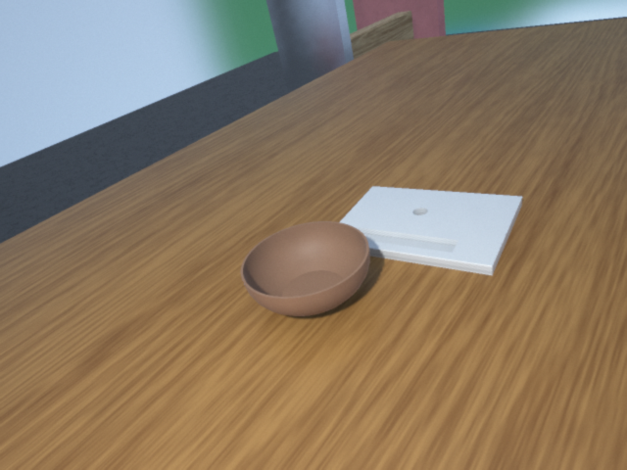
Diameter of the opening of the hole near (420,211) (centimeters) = 1.4
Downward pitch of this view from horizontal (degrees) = 30
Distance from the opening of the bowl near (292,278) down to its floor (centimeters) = 3.3
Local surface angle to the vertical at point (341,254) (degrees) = 45
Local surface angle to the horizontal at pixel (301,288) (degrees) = 0
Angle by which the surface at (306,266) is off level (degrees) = 32
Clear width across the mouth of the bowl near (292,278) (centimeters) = 9.4
